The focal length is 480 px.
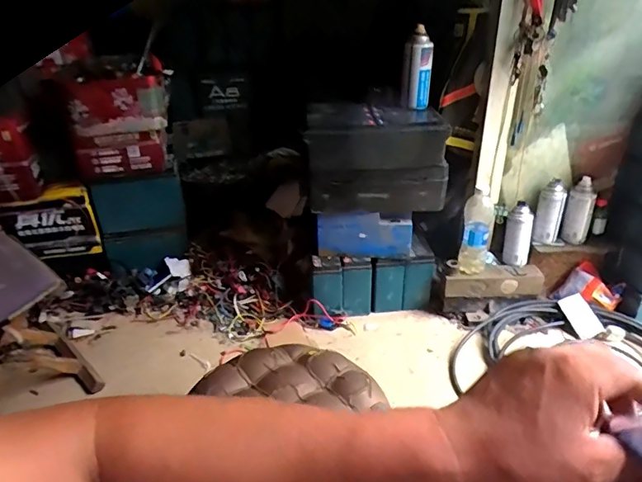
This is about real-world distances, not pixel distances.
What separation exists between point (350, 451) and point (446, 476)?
0.06 meters

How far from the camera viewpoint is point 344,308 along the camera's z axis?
1.24 meters

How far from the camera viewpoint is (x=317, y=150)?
1.02 meters

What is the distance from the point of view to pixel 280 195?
1.42 m

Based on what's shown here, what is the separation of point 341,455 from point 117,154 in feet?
4.00

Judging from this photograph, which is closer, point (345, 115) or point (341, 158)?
point (341, 158)

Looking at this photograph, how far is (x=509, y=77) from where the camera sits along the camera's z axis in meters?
1.08

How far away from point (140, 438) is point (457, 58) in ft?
3.75

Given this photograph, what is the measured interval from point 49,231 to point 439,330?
3.481ft

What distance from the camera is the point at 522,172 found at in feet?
3.91

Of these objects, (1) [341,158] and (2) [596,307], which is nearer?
(1) [341,158]

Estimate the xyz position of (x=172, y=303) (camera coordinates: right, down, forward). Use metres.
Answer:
(-0.401, 0.169, 1.299)

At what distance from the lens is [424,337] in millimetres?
1187

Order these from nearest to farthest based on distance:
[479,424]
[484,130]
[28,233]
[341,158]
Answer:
1. [479,424]
2. [341,158]
3. [484,130]
4. [28,233]

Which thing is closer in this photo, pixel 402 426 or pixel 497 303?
pixel 402 426

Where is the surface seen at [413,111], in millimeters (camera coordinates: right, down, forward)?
(221, -310, 1154)

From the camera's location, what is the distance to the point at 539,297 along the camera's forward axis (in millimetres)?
1255

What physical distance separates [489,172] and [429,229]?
28.8 centimetres

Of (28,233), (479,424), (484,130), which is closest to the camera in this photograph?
(479,424)

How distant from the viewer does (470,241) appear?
3.923ft

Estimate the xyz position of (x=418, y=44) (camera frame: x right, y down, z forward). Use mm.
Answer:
(225, -452, 1107)

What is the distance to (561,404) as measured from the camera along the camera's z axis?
29.0 centimetres

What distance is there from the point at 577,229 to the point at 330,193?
0.66m
